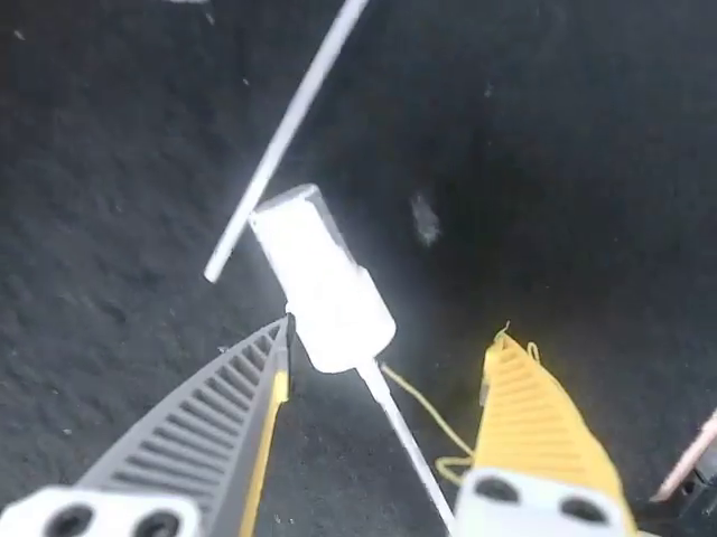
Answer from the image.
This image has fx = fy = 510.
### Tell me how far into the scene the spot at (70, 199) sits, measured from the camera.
140 mm from the camera.

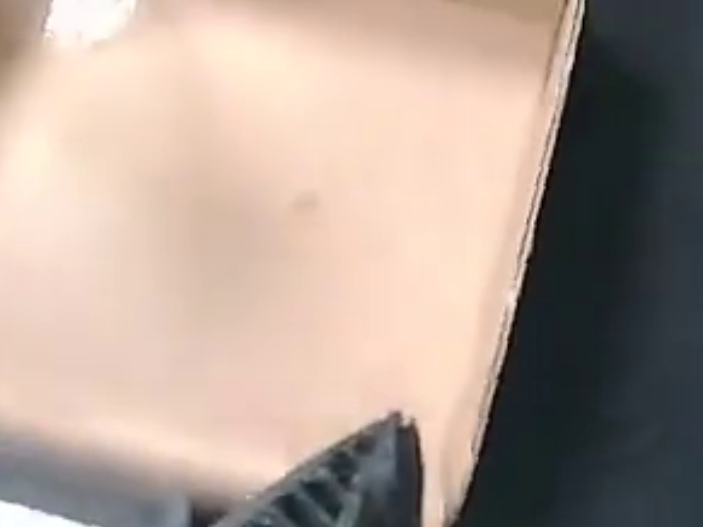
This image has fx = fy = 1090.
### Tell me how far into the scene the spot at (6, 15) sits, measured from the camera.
283 mm from the camera.

